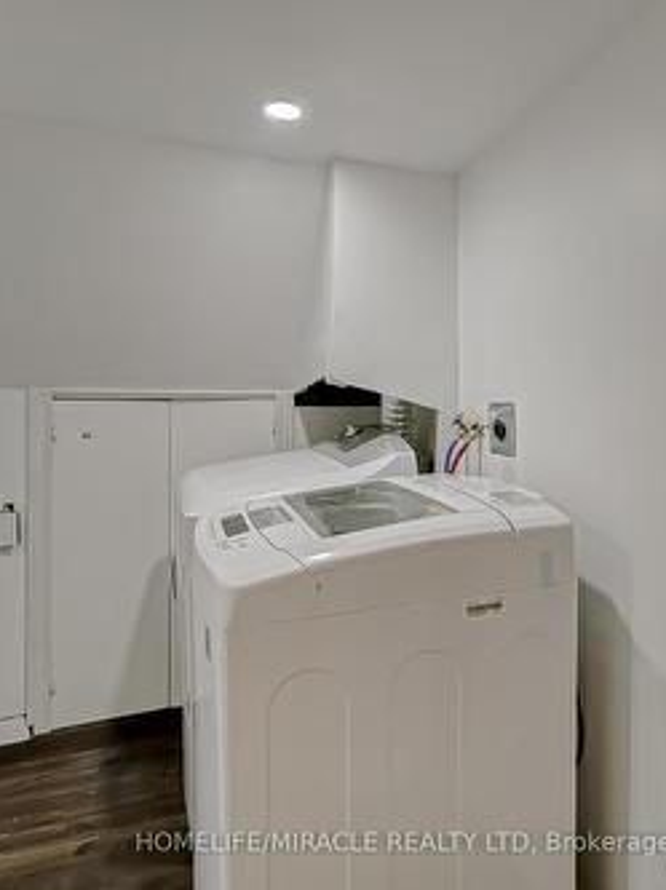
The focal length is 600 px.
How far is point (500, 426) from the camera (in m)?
2.012
